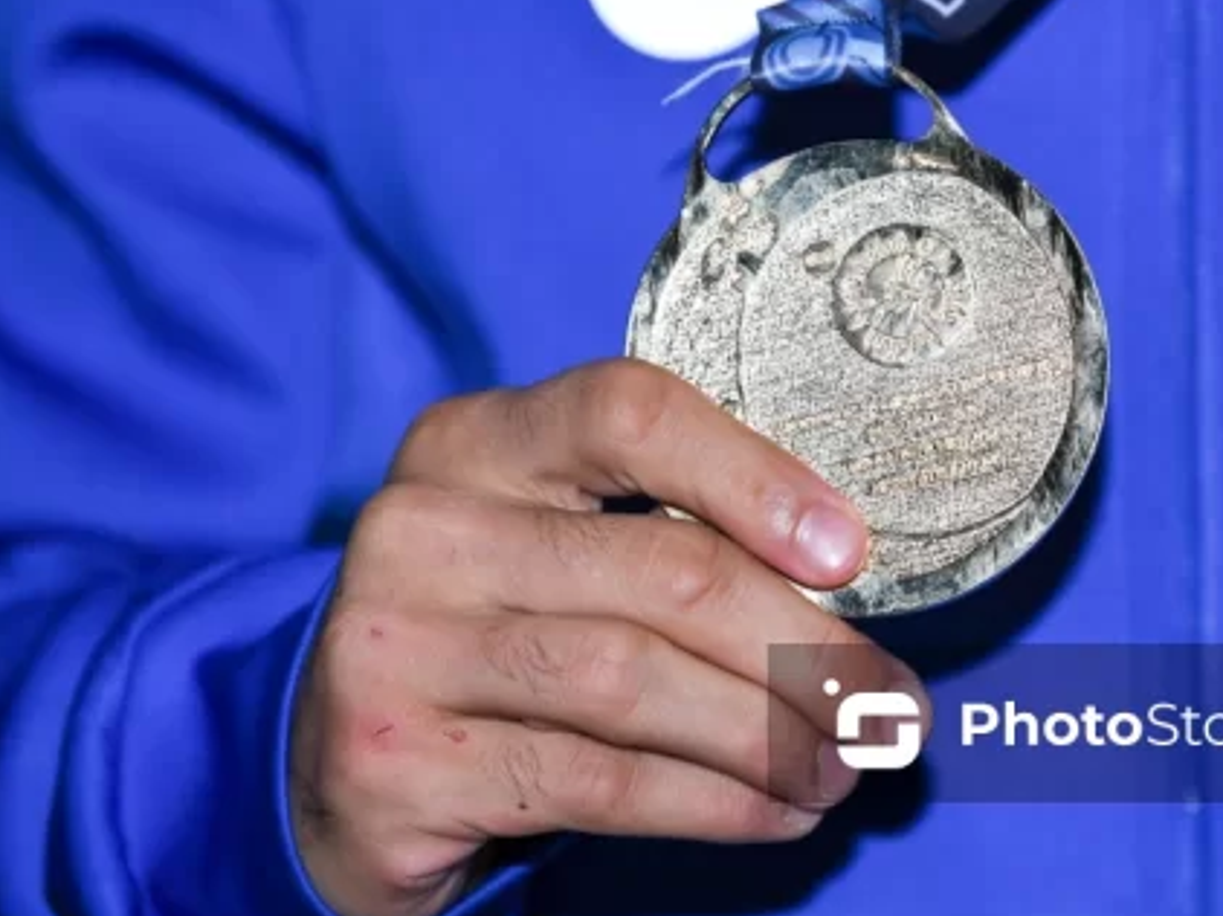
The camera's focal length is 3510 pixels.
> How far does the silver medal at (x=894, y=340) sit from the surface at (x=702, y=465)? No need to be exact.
5 cm
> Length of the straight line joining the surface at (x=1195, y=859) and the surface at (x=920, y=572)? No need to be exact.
10 cm
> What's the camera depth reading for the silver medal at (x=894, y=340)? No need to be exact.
53 cm
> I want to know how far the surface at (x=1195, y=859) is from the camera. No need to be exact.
60 cm
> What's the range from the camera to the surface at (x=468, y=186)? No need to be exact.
61 cm
